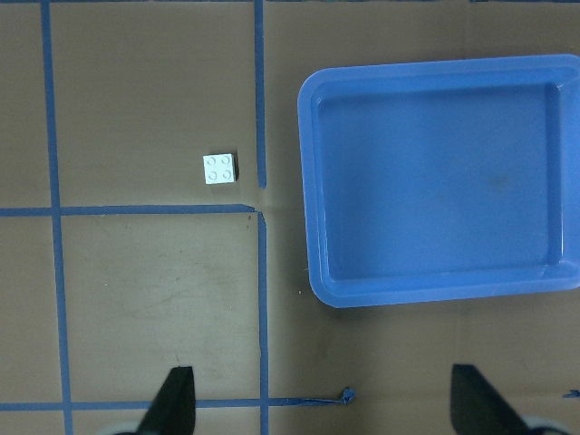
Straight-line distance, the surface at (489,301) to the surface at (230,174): 35.2 cm.
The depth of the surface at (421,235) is 50.7 cm.
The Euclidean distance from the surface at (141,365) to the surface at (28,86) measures 35.3 cm.
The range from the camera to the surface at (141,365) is 51.3 cm.
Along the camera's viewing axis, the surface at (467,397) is 13.2 cm out.
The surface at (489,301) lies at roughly 51.8 cm from the camera.
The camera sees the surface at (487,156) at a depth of 50.1 cm.
